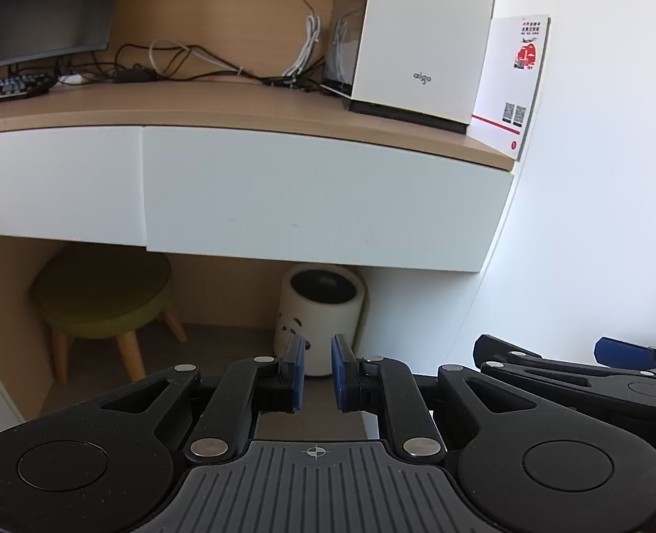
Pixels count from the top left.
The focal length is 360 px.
Query: I'd like to know how much farther the green stool seen at <102, 294> is than the white computer case seen at <424, 24> from where the camera is.
Result: approximately 12.3 in
Query: I'd like to know how much farther the panda waste bin seen at <318, 313> is than pixel <481, 235> from where the camera is.
Result: approximately 18.0 in
Query: I'd like to know how much farther pixel <320, 327> is than pixel <293, 200> from where the camera is.
Result: approximately 21.2 in
Query: I'd like to know how much farther pixel <302, 17> is than pixel <367, 202> from where the camera is.
Result: approximately 12.0 in
Query: I'd like to know how much farther pixel <310, 322> is than pixel <76, 512> from where the camera is.
Result: approximately 36.4 in
